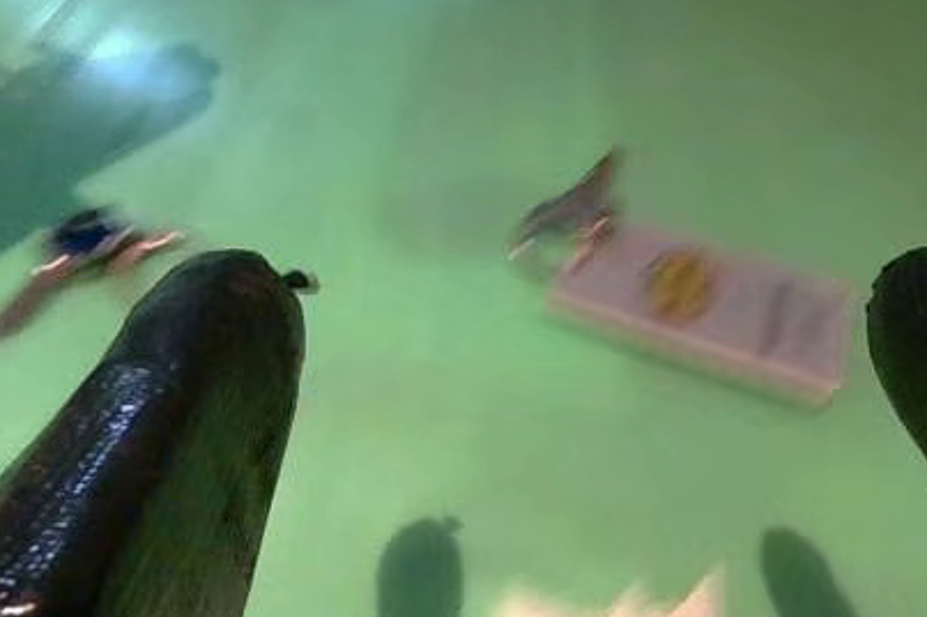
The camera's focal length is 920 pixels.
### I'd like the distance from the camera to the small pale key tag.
Around 268 mm.

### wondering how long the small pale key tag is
Around 84 mm.

